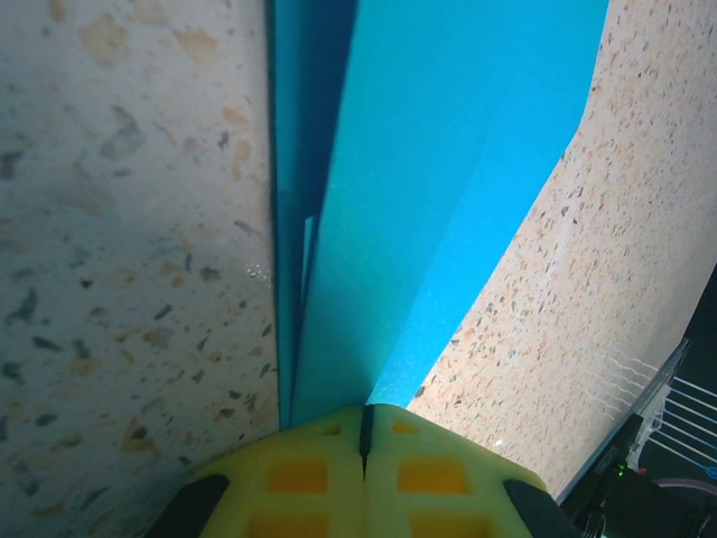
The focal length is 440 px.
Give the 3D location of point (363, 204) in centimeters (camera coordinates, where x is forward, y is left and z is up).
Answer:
(6.9, -0.1, 1.0)

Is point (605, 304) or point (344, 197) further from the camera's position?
point (605, 304)

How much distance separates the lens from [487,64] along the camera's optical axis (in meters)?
0.077

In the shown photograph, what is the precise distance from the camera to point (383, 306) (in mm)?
82

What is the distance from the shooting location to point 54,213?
4.3 centimetres

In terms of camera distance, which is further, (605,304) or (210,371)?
(605,304)

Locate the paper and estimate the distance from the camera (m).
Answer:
[448,168], 0.080 m

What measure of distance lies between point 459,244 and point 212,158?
5.8cm

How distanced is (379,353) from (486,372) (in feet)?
0.200

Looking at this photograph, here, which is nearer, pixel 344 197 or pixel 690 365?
pixel 344 197

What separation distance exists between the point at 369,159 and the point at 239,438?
5.0 centimetres

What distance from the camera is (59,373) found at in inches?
1.91

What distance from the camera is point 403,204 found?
0.075 m

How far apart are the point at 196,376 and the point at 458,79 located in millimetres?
63

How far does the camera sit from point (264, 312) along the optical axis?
66mm

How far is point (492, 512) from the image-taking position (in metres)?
0.055

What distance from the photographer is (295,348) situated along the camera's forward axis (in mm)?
73

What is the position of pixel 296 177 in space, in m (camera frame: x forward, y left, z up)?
(0.060, 0.009, 0.012)
